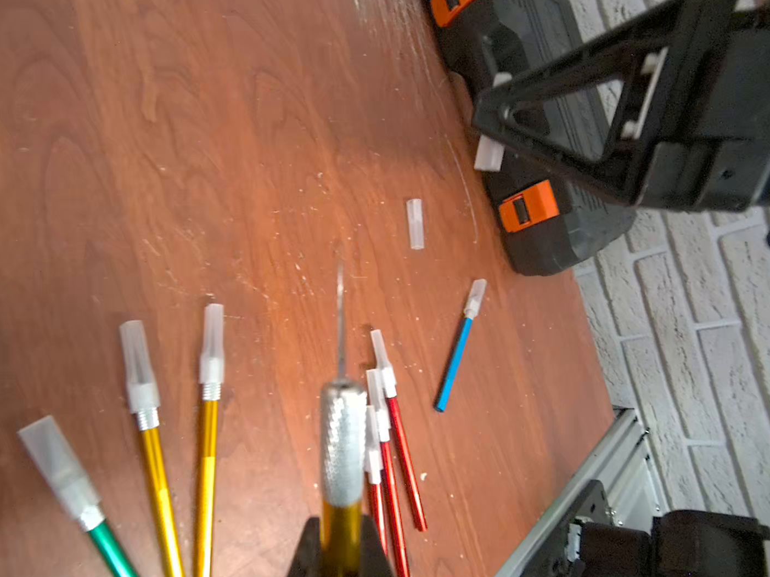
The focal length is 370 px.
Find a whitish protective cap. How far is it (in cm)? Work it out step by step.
Pixel: (212, 358)
Edges: (211, 383), (213, 303)
Apparent size = √((213 − 211)² + (383 − 303)²) = 80 px
Real size ≈ 4.0 cm
Distance = focal length × real size / apparent size = 370 × 4.0 / 80 = 18.5 cm
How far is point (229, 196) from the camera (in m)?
0.229
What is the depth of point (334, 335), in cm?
25.8
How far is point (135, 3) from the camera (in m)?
0.217
